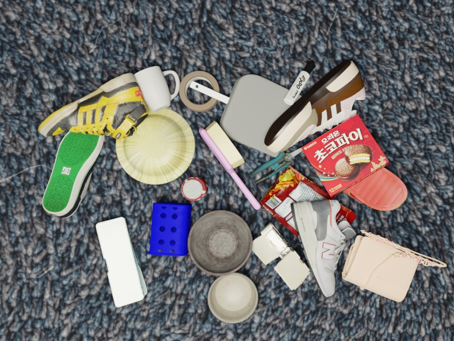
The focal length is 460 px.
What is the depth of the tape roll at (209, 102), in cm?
109.5
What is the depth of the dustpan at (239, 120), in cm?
108.6
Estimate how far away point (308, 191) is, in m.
1.058
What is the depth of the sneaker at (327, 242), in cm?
105.0
